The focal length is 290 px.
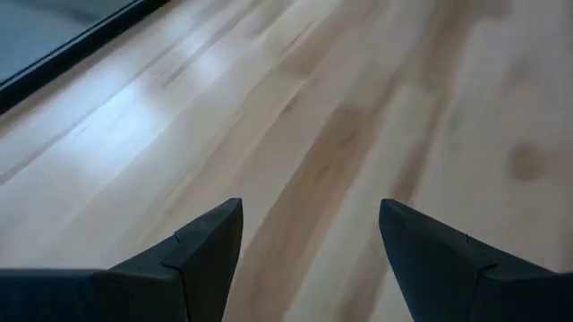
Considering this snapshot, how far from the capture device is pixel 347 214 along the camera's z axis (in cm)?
21.0

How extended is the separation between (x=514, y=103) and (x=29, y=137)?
1.522 feet

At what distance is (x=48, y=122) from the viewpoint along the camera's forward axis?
0.299m

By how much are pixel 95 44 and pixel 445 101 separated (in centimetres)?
42.2

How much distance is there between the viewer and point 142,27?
396 mm

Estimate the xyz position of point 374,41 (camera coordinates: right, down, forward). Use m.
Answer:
(0.099, -0.141, 0.332)

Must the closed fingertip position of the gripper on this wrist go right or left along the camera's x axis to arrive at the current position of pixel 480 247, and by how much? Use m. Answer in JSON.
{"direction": "right", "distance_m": 0.037}

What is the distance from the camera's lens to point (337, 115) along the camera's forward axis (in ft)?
0.880

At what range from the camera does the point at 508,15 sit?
13.43 inches

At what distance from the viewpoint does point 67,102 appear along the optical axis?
1.032ft

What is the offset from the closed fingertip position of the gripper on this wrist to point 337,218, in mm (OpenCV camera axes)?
(25, 20, 100)

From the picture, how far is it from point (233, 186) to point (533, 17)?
39.3cm

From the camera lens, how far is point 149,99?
0.305 meters

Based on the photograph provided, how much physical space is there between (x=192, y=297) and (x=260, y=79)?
273 mm

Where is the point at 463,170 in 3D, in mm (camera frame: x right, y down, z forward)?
(135, 5, 223)

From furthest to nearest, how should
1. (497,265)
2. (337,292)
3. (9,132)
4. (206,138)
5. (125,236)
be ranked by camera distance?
(9,132)
(206,138)
(125,236)
(337,292)
(497,265)

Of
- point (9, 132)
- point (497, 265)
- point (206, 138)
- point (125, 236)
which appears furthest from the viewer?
point (9, 132)

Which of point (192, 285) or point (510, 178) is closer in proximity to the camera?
point (192, 285)

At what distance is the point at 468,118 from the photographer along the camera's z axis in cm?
25.3

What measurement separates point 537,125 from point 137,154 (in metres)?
0.349

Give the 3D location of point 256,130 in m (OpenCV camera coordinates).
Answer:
(-0.030, -0.031, 0.266)

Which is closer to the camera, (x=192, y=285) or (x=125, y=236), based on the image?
(x=192, y=285)

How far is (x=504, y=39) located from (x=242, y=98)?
11.52 inches

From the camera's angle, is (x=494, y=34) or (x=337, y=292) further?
(x=494, y=34)

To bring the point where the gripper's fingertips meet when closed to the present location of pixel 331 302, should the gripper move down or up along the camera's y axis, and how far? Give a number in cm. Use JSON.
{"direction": "down", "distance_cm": 6.6}

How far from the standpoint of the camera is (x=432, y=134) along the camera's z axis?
246mm

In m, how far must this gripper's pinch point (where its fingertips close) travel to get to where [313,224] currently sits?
0.102
